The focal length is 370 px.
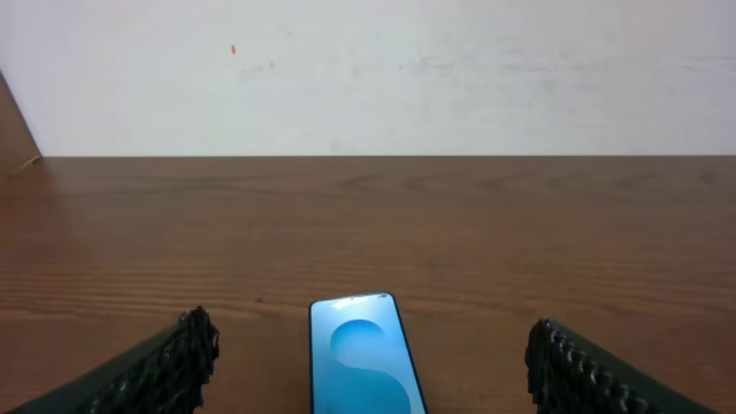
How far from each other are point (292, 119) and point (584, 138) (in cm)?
47.8

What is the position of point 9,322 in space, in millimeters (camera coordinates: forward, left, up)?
(315, 307, -98)

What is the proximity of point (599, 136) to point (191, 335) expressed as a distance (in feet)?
2.26

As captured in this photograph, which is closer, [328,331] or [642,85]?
[328,331]

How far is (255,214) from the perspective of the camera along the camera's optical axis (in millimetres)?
465

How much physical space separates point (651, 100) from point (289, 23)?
0.57m

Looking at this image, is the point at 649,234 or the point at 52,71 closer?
the point at 649,234

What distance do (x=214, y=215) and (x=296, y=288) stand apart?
0.18 metres

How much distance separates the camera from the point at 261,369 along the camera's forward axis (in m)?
0.28

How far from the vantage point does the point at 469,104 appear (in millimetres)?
583

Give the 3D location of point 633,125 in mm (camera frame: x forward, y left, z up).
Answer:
(605, -429, 133)

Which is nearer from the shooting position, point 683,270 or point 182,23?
point 683,270

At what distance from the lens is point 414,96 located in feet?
1.89

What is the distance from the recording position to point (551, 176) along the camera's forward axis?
1.831 ft

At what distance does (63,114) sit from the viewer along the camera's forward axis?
587 mm

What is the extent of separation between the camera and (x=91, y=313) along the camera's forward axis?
0.32 meters

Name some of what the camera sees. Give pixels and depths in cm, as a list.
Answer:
- phone (361, 362): 27.2 cm
- pale wall (368, 69): 55.7 cm

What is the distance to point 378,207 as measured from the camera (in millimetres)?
478
